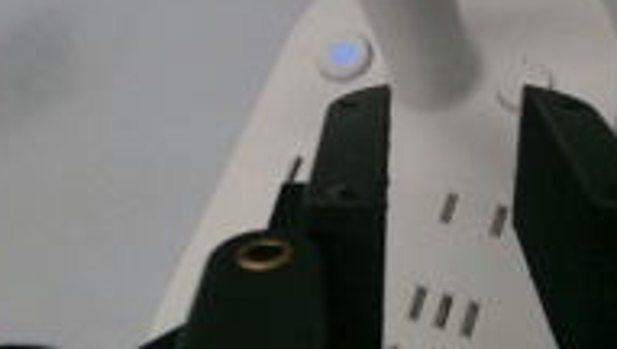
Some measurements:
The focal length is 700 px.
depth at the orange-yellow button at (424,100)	Orange-yellow button not visible.
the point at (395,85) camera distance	17.8 cm.
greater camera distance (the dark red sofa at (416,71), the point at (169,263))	No dark red sofa in view.
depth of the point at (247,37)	25.8 cm.
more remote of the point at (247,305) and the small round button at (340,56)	The small round button at (340,56).
